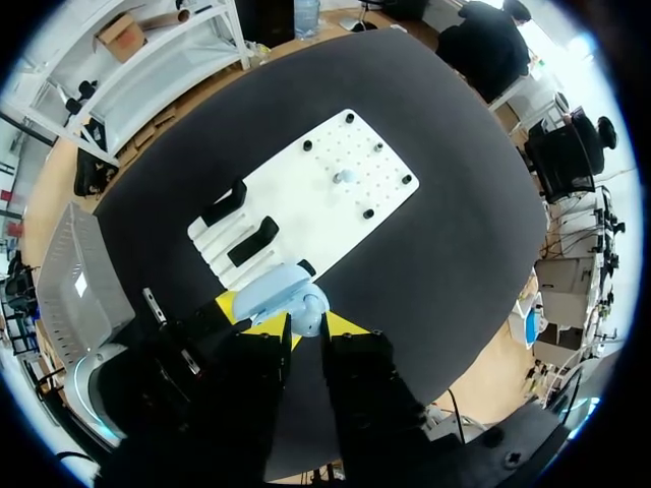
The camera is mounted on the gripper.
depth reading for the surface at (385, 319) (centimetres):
26
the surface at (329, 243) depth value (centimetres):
27
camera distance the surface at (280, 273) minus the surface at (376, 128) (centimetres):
-18
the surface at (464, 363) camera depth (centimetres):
27
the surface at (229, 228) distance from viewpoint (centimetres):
26
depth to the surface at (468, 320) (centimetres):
27
